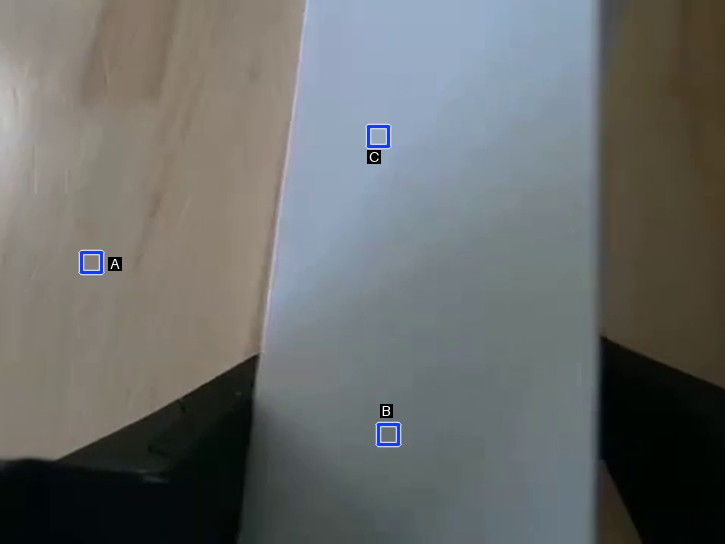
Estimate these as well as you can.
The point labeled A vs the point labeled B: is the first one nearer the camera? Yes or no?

no

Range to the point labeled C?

roughly 3.4 in

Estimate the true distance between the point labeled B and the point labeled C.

roughly 2.0 in

